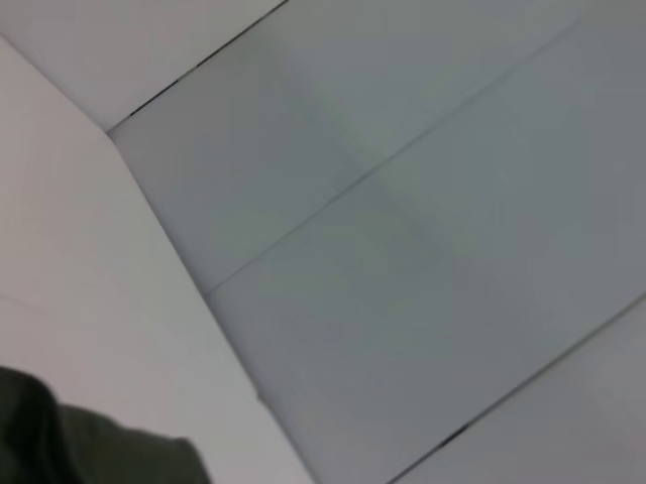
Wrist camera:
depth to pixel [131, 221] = 88 centimetres
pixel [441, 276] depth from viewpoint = 86 centimetres
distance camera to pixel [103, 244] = 70 centimetres
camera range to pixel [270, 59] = 108 centimetres
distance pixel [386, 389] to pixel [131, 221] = 43 centimetres
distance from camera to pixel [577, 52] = 91 centimetres
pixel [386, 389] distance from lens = 82 centimetres
